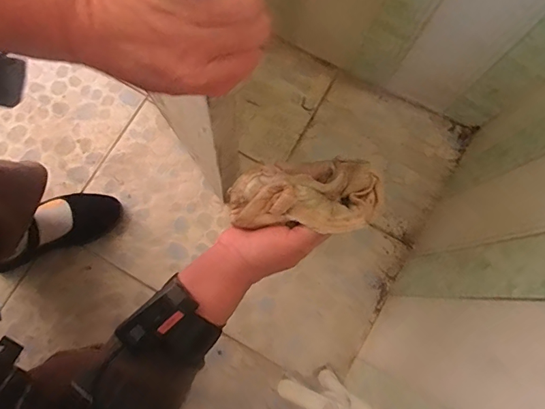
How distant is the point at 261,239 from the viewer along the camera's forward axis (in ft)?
1.344

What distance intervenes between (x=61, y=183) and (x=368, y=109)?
0.597 metres

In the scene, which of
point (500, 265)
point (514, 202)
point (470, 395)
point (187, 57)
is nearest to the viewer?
point (187, 57)

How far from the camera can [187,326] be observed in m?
0.399

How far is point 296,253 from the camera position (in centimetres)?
42.1

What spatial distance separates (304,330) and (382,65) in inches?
19.72

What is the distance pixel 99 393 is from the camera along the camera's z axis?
0.376 metres

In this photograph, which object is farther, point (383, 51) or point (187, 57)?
point (383, 51)

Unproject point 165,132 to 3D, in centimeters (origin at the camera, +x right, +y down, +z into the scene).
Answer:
(-20.3, -13.7, 80.8)

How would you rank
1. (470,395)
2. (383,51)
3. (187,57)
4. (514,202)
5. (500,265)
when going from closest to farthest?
1. (187,57)
2. (470,395)
3. (500,265)
4. (514,202)
5. (383,51)

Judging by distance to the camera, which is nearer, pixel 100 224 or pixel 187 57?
pixel 187 57

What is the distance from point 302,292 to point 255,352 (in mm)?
133

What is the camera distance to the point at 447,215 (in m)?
0.707

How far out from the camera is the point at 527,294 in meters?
0.398

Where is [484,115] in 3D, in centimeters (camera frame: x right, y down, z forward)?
(38.1, -15.9, 76.0)

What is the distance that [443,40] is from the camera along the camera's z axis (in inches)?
25.80

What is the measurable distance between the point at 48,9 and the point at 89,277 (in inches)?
23.86

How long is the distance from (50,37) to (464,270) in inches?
20.00

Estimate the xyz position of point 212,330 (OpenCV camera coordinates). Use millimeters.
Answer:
(-58, 121, 408)

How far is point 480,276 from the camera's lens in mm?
495

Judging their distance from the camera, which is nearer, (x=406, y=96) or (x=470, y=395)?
(x=470, y=395)

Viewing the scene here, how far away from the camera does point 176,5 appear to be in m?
0.230

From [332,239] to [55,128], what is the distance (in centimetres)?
55.9
